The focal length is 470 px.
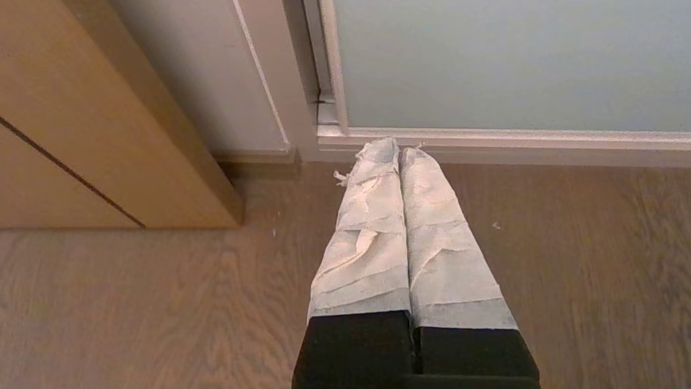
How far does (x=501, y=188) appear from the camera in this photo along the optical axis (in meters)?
0.77

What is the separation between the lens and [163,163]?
54.3 centimetres

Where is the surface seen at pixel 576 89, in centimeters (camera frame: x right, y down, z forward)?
(31.4, -14.2, 62.4)

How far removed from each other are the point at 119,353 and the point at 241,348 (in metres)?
0.19

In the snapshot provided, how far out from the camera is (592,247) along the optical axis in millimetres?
727

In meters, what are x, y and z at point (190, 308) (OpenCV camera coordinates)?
(-0.238, 0.175, 0.728)

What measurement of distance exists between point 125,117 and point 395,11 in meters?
0.30

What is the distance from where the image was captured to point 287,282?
0.73 m

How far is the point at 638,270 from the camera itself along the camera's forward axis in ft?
2.33

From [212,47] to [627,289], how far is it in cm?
67.7

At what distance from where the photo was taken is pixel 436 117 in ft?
2.34

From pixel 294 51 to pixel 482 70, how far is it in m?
0.24

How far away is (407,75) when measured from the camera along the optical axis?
61.1cm

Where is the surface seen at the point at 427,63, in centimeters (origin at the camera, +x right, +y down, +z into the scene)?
(10.5, -16.6, 58.7)

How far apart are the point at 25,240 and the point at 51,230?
4.5 centimetres

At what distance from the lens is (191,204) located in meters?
0.66

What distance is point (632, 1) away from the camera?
0.48 metres

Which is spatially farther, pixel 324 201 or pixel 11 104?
pixel 324 201

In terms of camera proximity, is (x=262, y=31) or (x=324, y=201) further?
(x=324, y=201)

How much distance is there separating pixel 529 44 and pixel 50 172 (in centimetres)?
59.9

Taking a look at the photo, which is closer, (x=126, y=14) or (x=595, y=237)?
(x=126, y=14)
